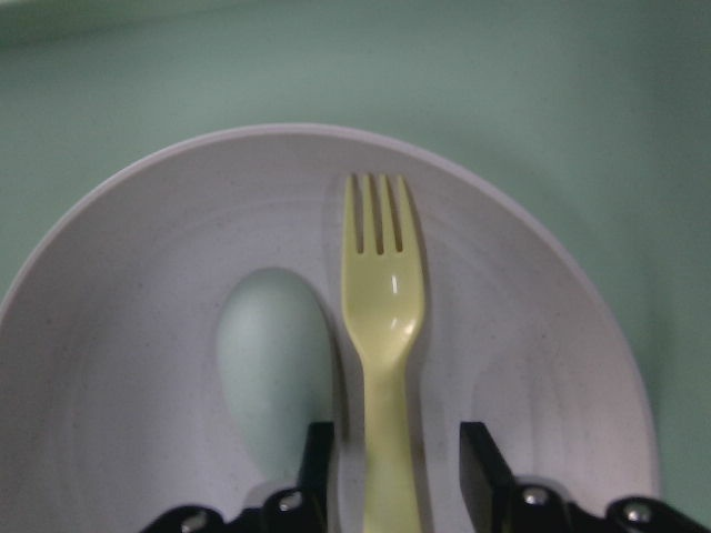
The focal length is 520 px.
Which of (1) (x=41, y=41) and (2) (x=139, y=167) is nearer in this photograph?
(2) (x=139, y=167)

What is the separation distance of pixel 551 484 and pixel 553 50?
0.131m

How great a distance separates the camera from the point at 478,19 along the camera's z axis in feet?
0.524

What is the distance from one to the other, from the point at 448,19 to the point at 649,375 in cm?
12.7

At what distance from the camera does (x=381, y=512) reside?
0.507 ft

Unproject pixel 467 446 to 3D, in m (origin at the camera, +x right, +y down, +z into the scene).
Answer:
(0.031, 0.051, 0.146)

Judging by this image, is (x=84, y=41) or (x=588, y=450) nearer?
(x=588, y=450)

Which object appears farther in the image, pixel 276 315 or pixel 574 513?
pixel 276 315

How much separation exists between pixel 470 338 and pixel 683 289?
6.6 cm

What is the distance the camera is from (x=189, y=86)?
0.171m

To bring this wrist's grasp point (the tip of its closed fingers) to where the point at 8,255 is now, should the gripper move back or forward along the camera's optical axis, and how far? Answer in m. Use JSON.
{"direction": "forward", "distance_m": 0.021}

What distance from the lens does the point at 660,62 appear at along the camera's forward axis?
15.4 centimetres

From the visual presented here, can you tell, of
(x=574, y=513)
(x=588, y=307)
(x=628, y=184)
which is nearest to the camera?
(x=574, y=513)

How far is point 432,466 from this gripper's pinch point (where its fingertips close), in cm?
1.3

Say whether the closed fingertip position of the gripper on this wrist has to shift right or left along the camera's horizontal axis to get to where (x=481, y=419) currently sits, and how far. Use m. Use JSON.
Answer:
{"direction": "right", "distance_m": 0.027}

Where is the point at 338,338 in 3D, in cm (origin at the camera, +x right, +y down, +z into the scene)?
(-0.6, 2.2, 16.5)

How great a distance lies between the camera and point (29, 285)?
0.151m

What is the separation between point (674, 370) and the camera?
0.515ft

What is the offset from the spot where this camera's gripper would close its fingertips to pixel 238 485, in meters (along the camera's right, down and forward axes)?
(-0.051, 0.014, 0.009)

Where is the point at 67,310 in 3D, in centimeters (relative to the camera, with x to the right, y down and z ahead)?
(-9.0, 1.3, 16.1)

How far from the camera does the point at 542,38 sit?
15.8 centimetres

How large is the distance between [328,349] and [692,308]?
11.2 cm

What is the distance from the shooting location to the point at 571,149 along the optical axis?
158mm

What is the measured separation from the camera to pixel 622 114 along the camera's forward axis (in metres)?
0.156

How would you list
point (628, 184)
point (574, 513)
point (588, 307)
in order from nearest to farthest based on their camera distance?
point (574, 513)
point (588, 307)
point (628, 184)

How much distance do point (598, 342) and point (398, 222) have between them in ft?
0.210

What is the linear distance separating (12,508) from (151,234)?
0.096 meters
